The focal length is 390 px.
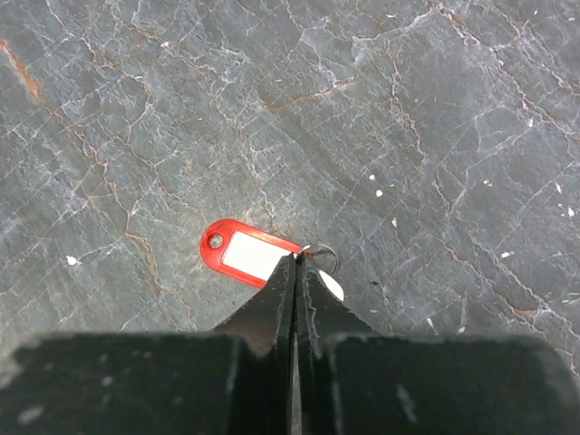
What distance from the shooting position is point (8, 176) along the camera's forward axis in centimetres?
17.7

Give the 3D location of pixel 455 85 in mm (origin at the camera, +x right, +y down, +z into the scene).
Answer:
(73, -58, 169)

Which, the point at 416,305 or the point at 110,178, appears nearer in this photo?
the point at 416,305

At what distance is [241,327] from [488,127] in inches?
5.53

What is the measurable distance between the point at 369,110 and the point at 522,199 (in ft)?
0.24

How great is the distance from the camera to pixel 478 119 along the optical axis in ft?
0.54

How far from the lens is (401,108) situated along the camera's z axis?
0.554ft

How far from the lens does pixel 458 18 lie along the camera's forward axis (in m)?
0.18

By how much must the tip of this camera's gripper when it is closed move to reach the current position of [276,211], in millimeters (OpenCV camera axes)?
(-8, -20, 14)

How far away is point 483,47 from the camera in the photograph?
172mm

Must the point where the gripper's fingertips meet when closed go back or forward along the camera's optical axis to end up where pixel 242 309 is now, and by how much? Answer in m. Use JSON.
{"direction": "back", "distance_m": 0.057}

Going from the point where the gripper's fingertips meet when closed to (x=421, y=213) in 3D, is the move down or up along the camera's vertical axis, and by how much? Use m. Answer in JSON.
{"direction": "up", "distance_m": 0.019}

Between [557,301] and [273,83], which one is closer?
[557,301]

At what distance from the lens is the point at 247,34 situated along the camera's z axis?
0.598 feet

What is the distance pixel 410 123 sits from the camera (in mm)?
167

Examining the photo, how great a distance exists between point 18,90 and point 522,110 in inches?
8.99

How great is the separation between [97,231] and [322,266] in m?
0.10

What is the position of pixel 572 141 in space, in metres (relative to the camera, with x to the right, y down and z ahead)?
(0.119, -0.032, 0.160)

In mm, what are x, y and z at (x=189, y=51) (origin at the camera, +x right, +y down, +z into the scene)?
(-46, -77, 183)

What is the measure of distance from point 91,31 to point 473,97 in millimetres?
180

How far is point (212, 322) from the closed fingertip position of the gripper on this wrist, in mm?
42

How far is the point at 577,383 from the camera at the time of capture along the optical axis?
14.1 centimetres

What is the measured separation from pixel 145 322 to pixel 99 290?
2.4 centimetres

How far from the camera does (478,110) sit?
16.6 cm
